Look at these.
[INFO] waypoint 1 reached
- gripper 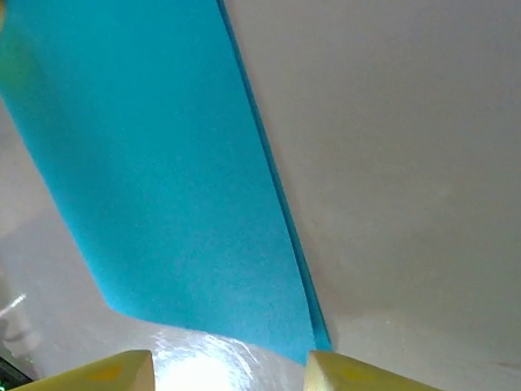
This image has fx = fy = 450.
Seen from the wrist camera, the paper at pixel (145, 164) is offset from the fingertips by 2.3 cm to the left.
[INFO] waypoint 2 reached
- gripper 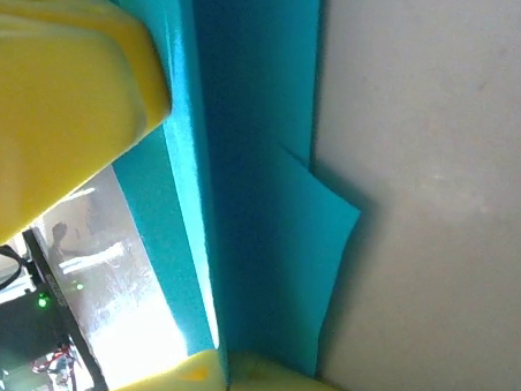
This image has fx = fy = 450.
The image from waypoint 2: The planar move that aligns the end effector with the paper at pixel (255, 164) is 0.3 cm to the right and 4.8 cm up.
